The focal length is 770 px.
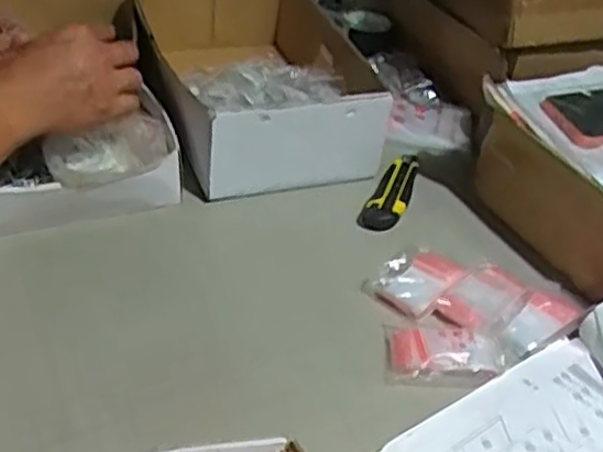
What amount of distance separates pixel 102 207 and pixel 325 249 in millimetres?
218

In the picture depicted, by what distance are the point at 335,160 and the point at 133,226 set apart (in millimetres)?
218

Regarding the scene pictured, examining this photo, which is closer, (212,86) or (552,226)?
(552,226)

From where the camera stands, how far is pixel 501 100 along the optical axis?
2.483 feet

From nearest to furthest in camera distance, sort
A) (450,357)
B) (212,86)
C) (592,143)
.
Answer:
(450,357) < (592,143) < (212,86)

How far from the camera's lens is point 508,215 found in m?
0.790

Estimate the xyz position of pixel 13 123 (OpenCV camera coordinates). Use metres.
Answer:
(-0.239, -0.085, 0.641)

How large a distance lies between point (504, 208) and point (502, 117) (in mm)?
95

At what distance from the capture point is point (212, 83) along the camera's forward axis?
2.886 ft

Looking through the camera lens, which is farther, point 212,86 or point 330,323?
point 212,86

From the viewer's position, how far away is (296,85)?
34.00 inches

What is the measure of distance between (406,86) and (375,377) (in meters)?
0.453

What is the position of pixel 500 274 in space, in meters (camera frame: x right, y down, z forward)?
(0.189, 0.046, 0.729)

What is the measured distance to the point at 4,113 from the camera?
63.2cm

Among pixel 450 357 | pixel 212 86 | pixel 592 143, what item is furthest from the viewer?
pixel 212 86

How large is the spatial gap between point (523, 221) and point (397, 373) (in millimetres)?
243

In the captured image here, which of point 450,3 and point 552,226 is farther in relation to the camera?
point 450,3

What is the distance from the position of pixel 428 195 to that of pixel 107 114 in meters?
0.337

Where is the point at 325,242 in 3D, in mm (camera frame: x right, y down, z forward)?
(24, 16, 763)

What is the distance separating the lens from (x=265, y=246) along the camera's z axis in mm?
753

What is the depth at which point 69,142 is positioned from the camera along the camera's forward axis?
73.6 cm

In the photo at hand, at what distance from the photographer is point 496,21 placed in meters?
0.858

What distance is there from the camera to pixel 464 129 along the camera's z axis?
3.060 feet
